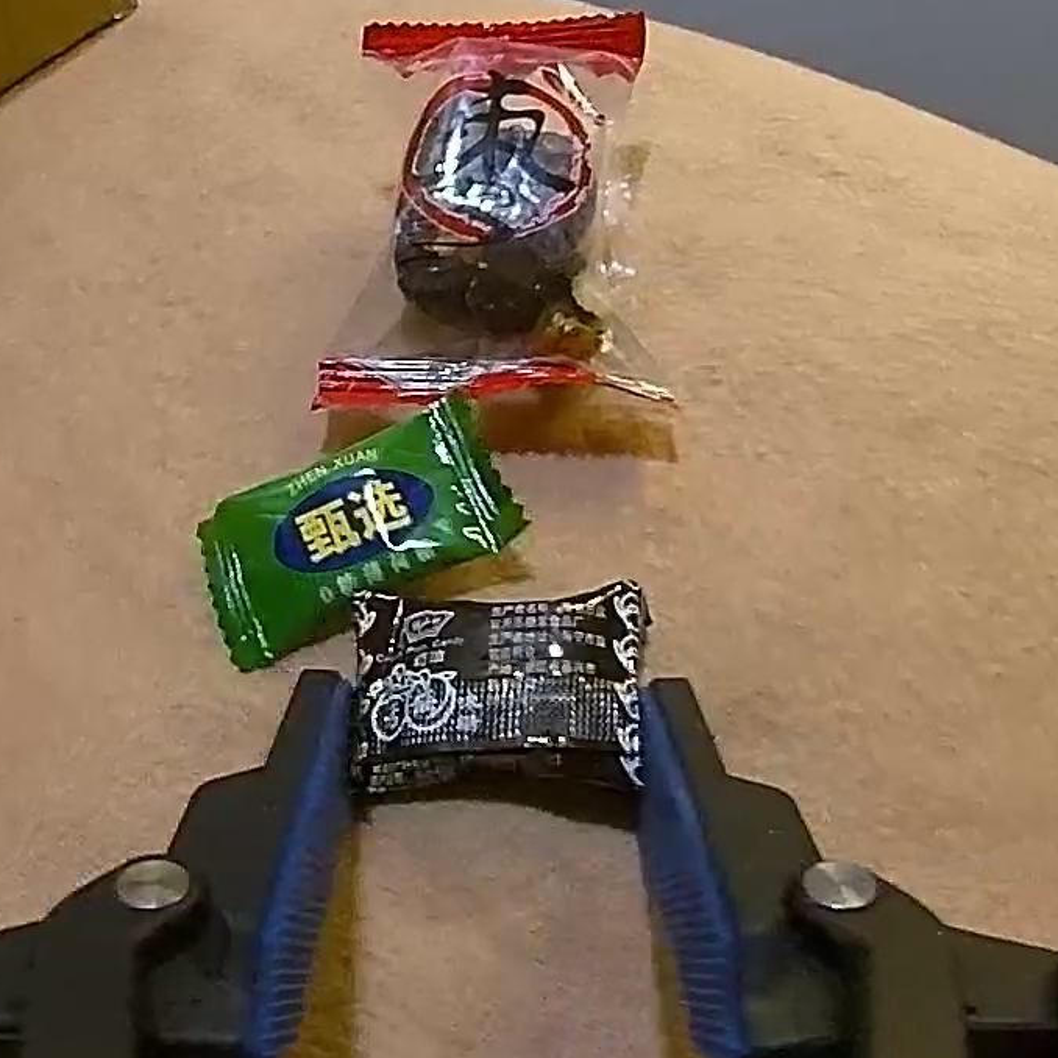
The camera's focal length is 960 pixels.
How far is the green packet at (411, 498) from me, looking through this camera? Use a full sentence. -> Relative to the camera, the green packet at (411, 498) sits at a depth of 134 mm.
